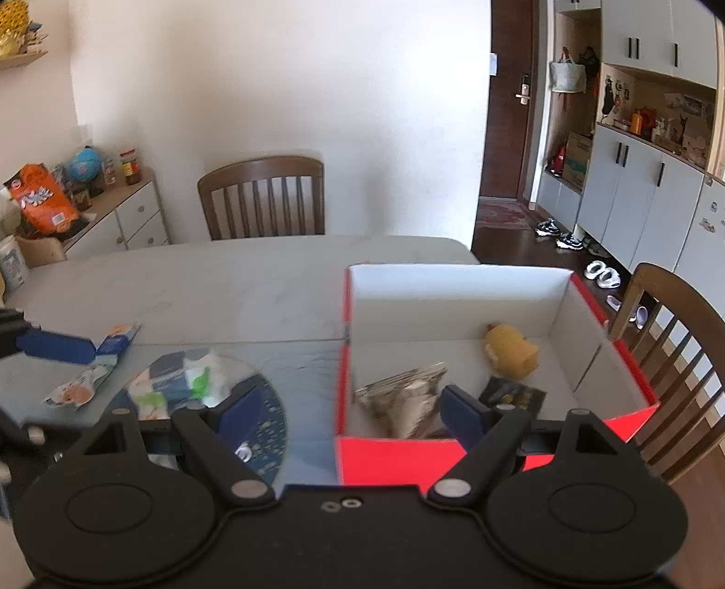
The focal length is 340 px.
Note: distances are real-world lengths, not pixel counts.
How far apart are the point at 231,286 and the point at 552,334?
48.7 centimetres

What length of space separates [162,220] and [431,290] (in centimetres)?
125.5

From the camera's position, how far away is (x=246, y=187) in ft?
3.808

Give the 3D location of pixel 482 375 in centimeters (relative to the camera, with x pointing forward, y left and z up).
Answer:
(37.5, -13.9, -9.3)

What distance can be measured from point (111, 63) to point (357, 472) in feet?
4.951

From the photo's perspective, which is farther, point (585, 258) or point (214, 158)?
point (585, 258)

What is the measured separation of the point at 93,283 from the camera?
55.2 cm

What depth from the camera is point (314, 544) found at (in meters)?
0.041

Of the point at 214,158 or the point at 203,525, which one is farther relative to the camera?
the point at 214,158

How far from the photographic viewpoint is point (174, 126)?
1.029m

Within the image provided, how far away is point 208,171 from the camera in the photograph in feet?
3.786

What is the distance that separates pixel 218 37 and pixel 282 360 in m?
1.133

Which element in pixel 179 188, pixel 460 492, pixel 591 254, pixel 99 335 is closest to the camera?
pixel 460 492

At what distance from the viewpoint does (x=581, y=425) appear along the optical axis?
7.4 cm

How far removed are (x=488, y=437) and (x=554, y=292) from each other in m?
0.372

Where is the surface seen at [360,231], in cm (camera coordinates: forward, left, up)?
(135.5, 0.9, 25.0)

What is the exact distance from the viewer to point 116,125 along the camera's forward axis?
0.974 m

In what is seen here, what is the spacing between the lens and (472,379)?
1.221ft

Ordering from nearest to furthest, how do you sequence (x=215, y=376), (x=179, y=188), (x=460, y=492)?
(x=460, y=492) < (x=215, y=376) < (x=179, y=188)

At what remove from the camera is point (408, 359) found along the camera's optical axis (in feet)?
1.314

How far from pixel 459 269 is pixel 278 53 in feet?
3.402

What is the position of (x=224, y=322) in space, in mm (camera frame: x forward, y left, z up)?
(459, 195, -39)

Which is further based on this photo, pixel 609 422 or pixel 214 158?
pixel 214 158
